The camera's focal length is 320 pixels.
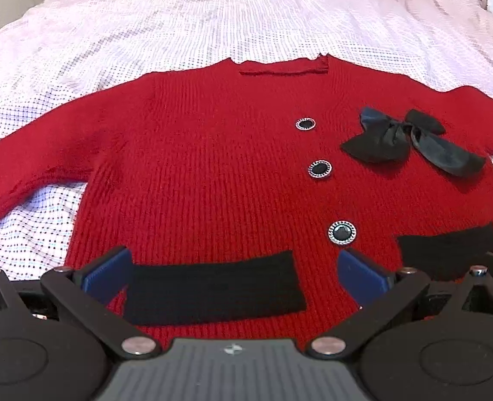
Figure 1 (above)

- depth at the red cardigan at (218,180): 28.0 cm
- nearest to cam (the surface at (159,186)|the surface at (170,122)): the surface at (159,186)
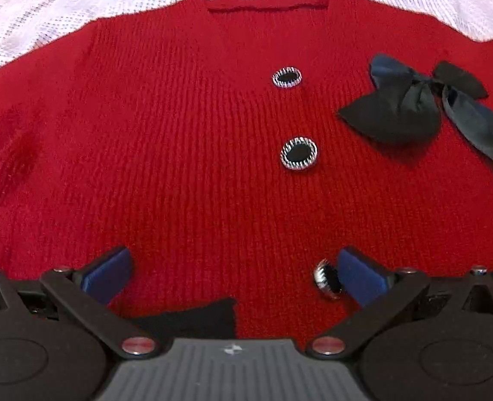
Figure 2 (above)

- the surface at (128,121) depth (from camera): 20.4 cm
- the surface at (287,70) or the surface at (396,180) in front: the surface at (396,180)
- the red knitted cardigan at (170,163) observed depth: 18.4 cm
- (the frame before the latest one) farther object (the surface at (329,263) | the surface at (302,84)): the surface at (302,84)
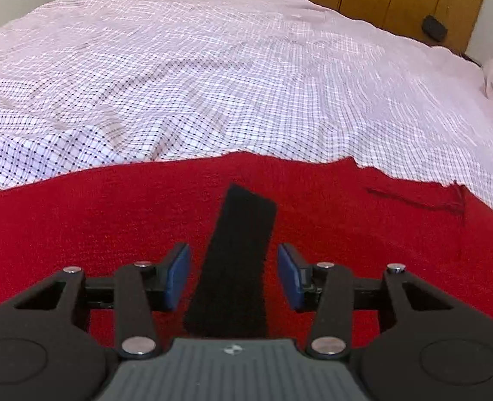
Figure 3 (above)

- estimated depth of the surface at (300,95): 40.3 cm
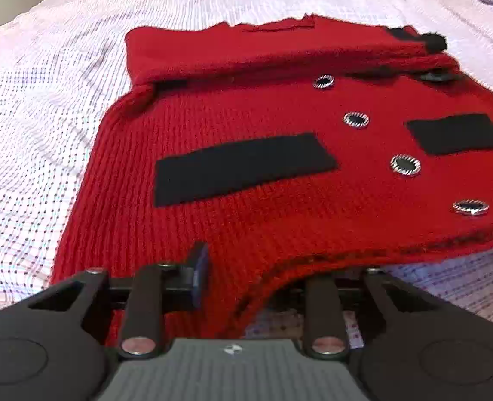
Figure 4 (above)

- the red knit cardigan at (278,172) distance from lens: 19.5 cm
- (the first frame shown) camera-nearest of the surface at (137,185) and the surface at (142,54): the surface at (137,185)
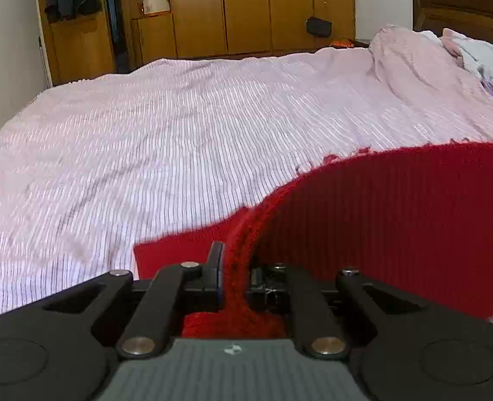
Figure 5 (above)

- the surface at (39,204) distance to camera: 45.0 cm
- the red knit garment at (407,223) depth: 14.9 cm
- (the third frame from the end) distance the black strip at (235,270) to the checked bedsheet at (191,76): 27.8 cm
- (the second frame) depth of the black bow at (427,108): 20.2 cm
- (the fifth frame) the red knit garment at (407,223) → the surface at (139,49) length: 283.1 cm
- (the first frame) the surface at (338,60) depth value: 43.5 cm
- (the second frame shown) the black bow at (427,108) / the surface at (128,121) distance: 21.4 cm
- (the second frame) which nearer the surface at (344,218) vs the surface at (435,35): the surface at (344,218)
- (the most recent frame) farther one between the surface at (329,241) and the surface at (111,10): the surface at (111,10)
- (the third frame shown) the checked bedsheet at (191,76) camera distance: 37.5 cm
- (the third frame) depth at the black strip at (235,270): 18.7 cm
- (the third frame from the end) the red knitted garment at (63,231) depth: 17.6 cm
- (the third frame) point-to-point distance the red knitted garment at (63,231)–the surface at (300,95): 33.1 cm
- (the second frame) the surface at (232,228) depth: 16.1 cm
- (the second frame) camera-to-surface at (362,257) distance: 12.3 cm
